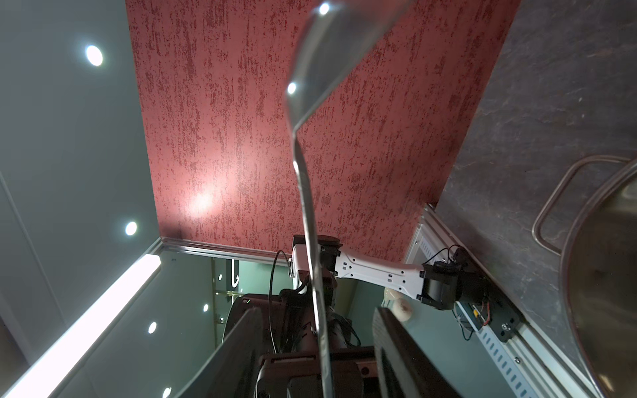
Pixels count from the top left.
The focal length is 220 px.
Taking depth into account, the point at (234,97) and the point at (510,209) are 0.726 m apart.
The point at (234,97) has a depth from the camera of 0.642 m.
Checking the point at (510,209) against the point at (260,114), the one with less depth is the point at (510,209).
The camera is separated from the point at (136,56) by 0.598 m.
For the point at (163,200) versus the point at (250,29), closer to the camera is the point at (250,29).
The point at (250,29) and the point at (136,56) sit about 0.318 m from each other.
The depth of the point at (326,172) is 0.734 m.
